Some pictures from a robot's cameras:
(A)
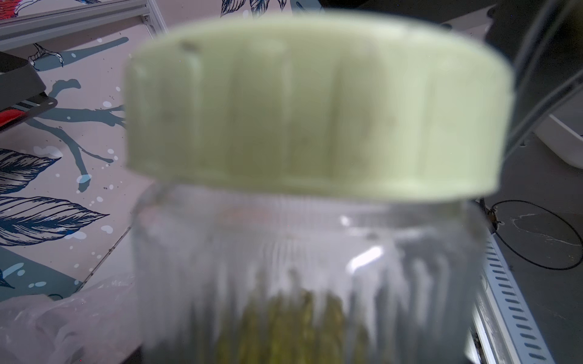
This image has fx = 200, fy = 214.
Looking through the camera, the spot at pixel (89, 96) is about 50 cm away.
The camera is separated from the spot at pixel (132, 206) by 61 cm.
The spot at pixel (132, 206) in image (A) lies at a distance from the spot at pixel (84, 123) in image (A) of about 24 cm.
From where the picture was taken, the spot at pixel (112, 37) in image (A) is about 54 cm away.
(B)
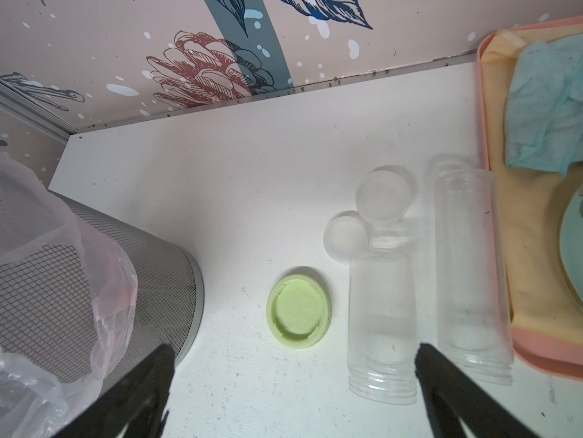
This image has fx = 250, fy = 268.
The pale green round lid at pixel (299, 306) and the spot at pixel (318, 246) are 8 cm apart.
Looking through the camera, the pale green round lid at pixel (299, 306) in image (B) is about 31 cm away.
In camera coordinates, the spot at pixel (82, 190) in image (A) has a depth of 50 cm.
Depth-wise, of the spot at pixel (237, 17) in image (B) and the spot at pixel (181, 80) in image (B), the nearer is the spot at pixel (237, 17) in image (B).
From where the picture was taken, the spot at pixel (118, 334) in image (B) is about 21 cm away.
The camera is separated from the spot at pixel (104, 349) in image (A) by 14 cm.
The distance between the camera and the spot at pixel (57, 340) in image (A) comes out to 13 cm.
